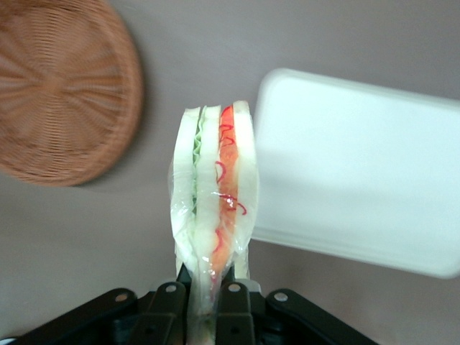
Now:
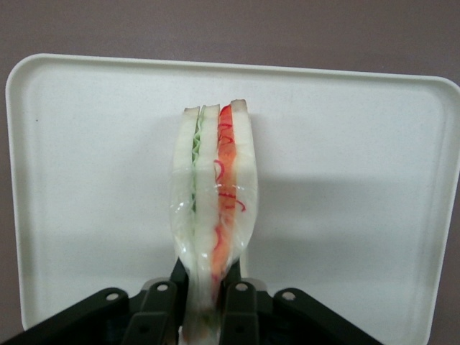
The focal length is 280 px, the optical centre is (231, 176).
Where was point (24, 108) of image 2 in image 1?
[268, 99]
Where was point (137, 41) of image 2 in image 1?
[341, 71]
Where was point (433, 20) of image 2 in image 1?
out of view
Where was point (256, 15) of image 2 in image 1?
[412, 66]
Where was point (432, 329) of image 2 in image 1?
out of view
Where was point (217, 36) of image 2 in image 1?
[387, 75]
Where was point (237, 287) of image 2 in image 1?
on the gripper
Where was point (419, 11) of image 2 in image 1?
out of view
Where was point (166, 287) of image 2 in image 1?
on the gripper
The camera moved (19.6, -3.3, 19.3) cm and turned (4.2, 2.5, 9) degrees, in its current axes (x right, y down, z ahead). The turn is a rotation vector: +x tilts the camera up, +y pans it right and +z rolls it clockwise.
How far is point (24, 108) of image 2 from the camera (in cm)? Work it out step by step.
Match in image 1: (268, 99)
Lens distortion: small
Without the rotation = (268, 99) rotated by (-4.2, -2.5, -9) degrees = (245, 117)
Disparity in x = 245 - 24 = 221 px
Pixels from centre = 245 - 231 = 14 px
Depth = (focal length * move right - pixels from centre * move ahead) / disparity = (280 * 19.6 - 14 * 19.3) / 221 = (5488 - 270.2) / 221 = 5217.8 / 221 = 23.6 cm
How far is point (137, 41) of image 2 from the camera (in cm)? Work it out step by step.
Match in image 1: (341, 71)
Lens distortion: small
Without the rotation = (341, 71) rotated by (-4.2, -2.5, -9) degrees = (309, 81)
Disparity in x = 309 - 137 = 172 px
Pixels from centre = 309 - 231 = 78 px
Depth = (focal length * move right - pixels from centre * move ahead) / disparity = (280 * 19.6 - 78 * 19.3) / 172 = (5488 - 1505.4) / 172 = 3982.6 / 172 = 23.2 cm
